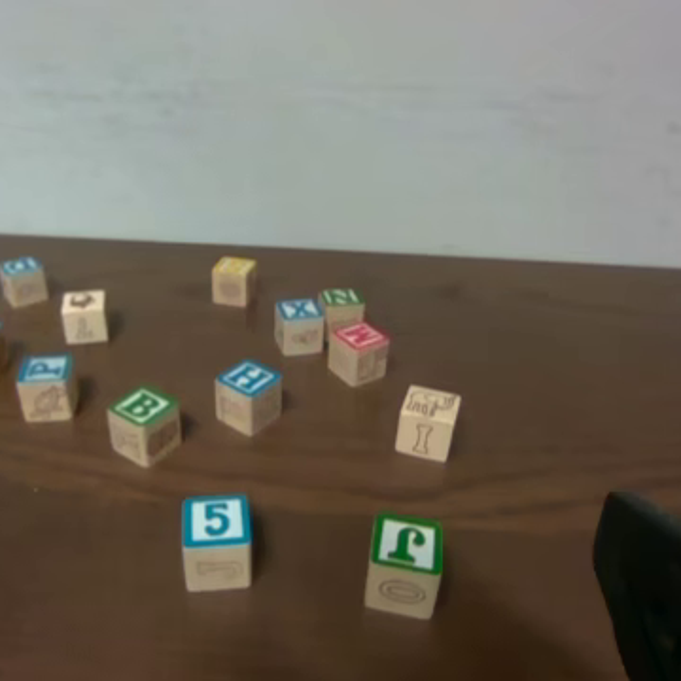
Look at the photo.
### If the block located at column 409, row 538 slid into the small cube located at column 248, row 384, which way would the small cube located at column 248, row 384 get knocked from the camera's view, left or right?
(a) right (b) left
b

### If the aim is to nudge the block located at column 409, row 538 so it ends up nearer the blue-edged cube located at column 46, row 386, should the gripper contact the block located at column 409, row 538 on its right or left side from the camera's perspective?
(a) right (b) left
a

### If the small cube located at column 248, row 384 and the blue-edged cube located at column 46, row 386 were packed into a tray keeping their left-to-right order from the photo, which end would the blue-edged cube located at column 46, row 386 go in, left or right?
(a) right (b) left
b

